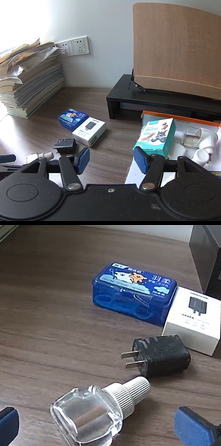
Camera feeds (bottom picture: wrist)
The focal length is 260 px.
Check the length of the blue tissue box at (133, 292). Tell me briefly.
8.8 centimetres or so.
